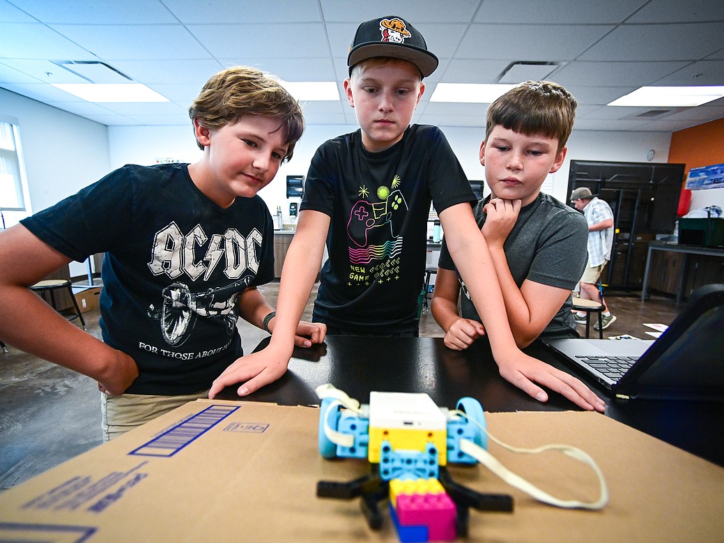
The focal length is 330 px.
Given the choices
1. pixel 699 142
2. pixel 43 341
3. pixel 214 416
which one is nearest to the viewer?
pixel 214 416

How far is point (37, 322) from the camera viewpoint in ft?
1.98

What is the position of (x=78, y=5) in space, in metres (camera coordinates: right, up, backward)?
(-2.12, 1.98, -2.46)

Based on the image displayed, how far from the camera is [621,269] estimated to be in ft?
18.2

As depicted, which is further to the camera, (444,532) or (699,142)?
(699,142)

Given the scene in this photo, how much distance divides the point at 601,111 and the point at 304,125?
5.41 meters

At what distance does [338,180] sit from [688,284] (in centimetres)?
601

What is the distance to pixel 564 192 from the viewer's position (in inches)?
227

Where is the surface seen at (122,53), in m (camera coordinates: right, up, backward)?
(-2.33, 2.12, -3.21)

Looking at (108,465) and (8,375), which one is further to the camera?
(8,375)

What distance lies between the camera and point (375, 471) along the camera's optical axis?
1.04 feet

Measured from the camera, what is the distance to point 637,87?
12.5ft

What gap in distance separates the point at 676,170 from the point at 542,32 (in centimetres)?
439

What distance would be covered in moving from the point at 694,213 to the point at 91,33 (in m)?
8.28

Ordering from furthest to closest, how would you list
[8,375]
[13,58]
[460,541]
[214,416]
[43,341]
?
1. [13,58]
2. [8,375]
3. [43,341]
4. [214,416]
5. [460,541]

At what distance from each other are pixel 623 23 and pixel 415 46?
304 centimetres

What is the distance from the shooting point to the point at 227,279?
874mm

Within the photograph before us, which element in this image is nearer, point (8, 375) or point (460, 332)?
point (460, 332)

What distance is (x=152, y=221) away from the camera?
0.76m

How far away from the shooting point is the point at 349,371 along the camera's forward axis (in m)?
0.61

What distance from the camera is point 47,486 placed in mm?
256

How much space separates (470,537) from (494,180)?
867 millimetres

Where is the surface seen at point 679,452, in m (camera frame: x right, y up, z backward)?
(0.34, -0.20, -0.36)
